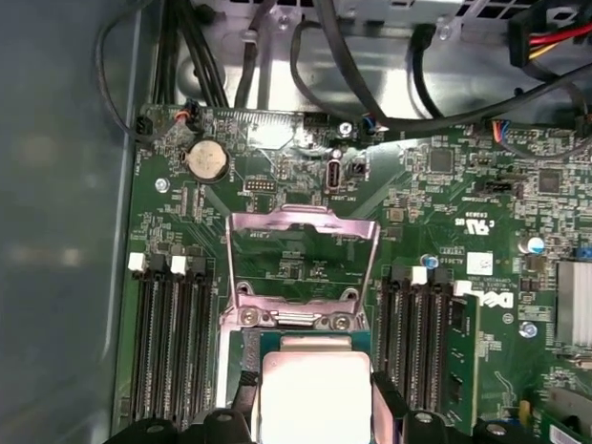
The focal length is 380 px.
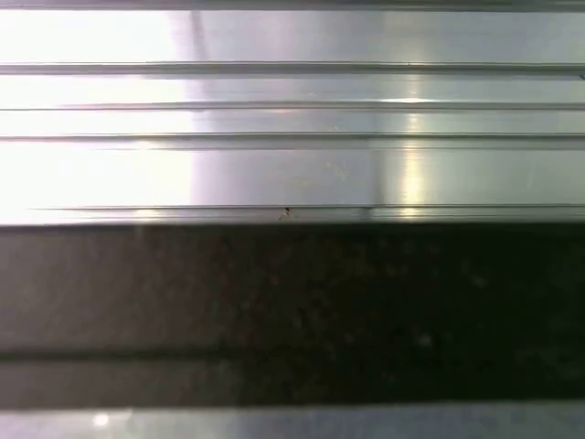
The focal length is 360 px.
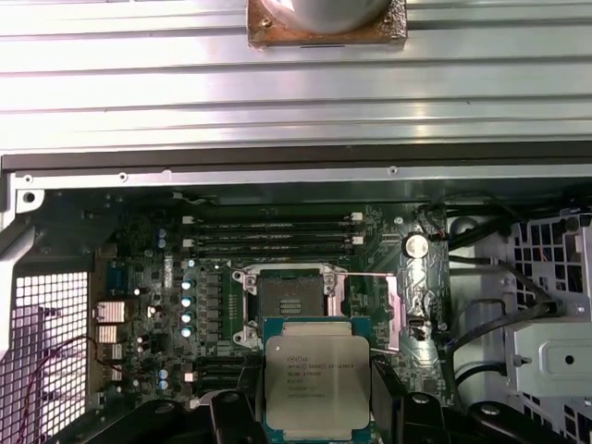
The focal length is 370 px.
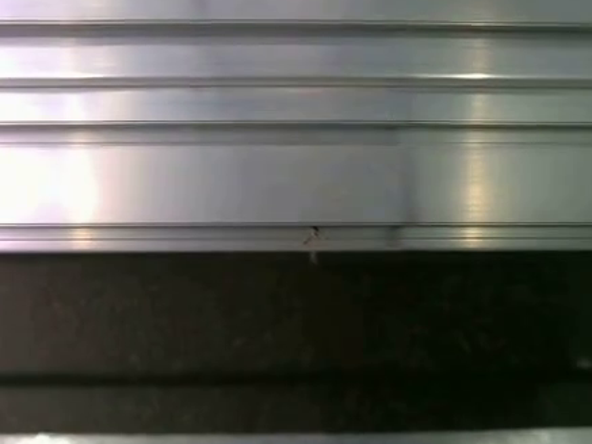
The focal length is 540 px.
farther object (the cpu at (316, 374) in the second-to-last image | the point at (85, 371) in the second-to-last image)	The point at (85, 371) in the second-to-last image
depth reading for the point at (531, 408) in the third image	31.1 centimetres
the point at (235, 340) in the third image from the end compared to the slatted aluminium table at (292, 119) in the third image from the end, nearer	The point at (235, 340) in the third image from the end
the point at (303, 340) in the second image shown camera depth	17.1 centimetres
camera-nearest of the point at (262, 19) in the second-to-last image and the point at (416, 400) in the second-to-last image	The point at (416, 400) in the second-to-last image
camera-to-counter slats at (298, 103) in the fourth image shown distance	21.2 centimetres
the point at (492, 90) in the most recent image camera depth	21.5 centimetres
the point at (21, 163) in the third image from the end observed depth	19.4 centimetres
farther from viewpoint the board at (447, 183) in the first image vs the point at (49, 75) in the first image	The board at (447, 183) in the first image
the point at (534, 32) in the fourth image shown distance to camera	21.5 centimetres
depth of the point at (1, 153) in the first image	11.1 centimetres
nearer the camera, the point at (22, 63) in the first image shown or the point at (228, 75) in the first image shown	The point at (22, 63) in the first image shown
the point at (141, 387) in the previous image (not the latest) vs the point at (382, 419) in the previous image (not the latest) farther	The point at (141, 387) in the previous image (not the latest)
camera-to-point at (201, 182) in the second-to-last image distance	18.6 centimetres
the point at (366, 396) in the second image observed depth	16.8 centimetres
